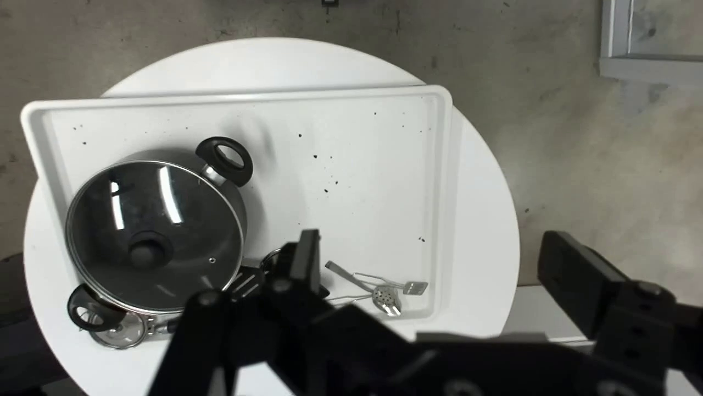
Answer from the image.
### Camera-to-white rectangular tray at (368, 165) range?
Approx. 27.2 inches.

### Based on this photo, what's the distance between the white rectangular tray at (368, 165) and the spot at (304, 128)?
Approx. 4.9 inches.

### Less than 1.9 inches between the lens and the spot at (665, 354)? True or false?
False.

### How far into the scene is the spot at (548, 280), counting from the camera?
Approx. 6.1 inches.

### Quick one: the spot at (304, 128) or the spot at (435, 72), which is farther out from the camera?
The spot at (435, 72).

